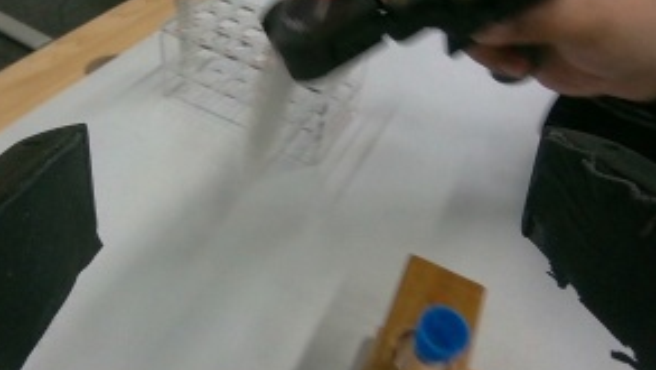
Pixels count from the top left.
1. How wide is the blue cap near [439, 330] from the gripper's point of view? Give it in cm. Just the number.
1.8
